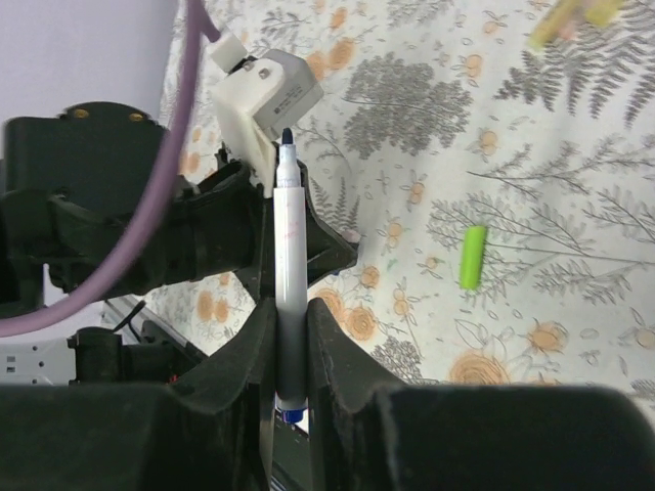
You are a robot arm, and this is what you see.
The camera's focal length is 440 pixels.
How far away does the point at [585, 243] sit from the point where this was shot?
Its depth is about 26.1 cm.
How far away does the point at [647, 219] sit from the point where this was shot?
Its depth is about 24.2 cm.
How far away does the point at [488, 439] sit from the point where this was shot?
Its depth is about 3.2 cm.
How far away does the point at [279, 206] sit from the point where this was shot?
Its depth is about 12.8 cm.
